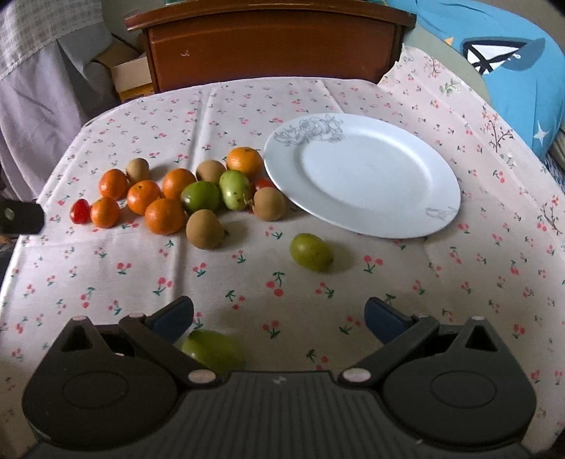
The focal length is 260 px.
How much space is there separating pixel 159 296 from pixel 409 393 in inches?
6.72

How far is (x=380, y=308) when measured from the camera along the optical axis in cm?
11.3

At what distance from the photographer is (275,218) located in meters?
0.20

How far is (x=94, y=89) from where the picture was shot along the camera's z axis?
42.5 cm

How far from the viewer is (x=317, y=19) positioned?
1.053 feet

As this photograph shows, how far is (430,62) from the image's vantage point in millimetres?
299

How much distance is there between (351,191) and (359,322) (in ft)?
0.40

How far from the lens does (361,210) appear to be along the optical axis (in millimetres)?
212

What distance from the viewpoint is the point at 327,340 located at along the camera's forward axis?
0.15 metres

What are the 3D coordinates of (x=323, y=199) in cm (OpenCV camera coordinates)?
(3.7, -3.1, 21.3)

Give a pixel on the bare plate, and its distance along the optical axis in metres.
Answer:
(420, 219), 0.199 metres

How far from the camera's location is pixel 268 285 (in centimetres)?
17.8

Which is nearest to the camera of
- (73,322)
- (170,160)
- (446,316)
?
(73,322)

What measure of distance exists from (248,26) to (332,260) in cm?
39.9

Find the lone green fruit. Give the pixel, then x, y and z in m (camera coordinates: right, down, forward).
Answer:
[311, 251], at (0.022, 0.010, 0.174)

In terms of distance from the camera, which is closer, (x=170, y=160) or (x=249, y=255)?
(x=249, y=255)

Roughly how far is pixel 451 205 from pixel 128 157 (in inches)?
14.44

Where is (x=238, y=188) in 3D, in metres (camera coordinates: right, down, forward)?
(-0.033, -0.039, 0.209)

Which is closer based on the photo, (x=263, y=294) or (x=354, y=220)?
(x=263, y=294)
